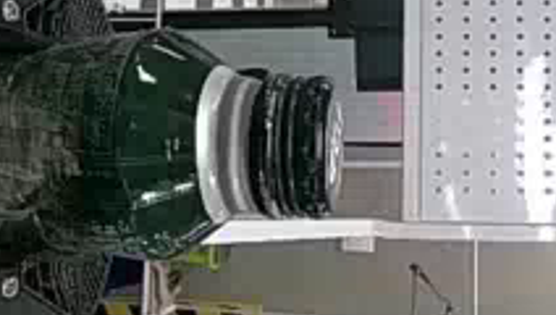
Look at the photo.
what depth is point x=305, y=284 at
Measure in metres. 2.16 m
How far away from the viewer does point x=205, y=40 sit (metres)? 2.37 m
Checking: how far is point x=512, y=17 from my camera right now (metres)? 0.52 m
